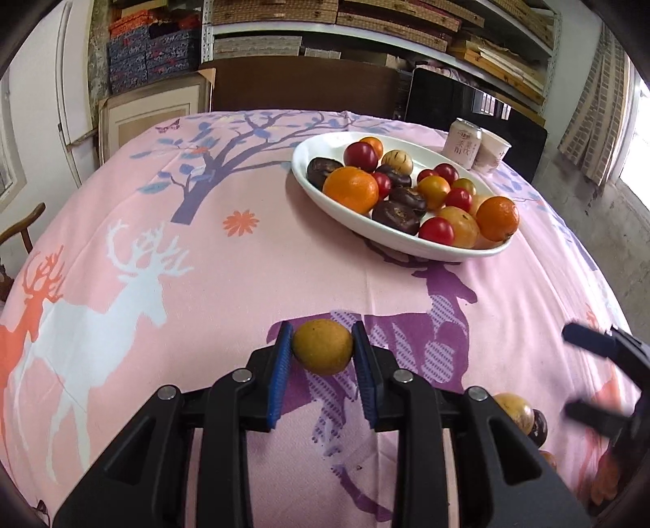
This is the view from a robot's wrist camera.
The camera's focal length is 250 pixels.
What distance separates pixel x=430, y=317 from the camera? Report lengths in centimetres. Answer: roughly 16.6cm
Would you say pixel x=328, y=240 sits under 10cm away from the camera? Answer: nope
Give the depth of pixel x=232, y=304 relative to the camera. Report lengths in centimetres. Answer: roughly 15.5cm
